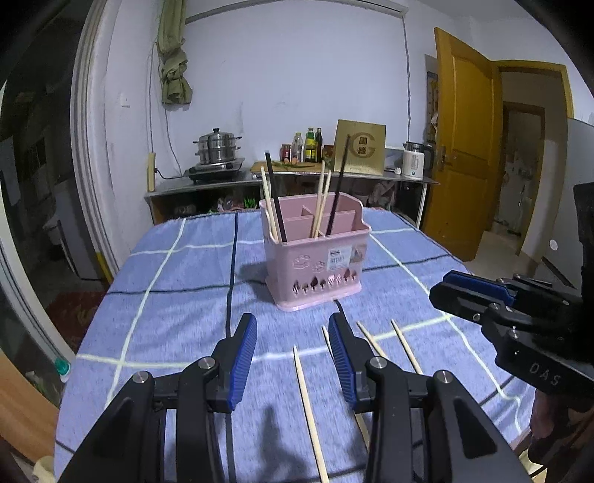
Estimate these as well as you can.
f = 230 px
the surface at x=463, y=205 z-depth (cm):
142
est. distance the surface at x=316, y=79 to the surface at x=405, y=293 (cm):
162
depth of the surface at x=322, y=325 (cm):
30
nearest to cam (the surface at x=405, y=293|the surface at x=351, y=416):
surface at x=351, y=416
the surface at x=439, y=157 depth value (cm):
121
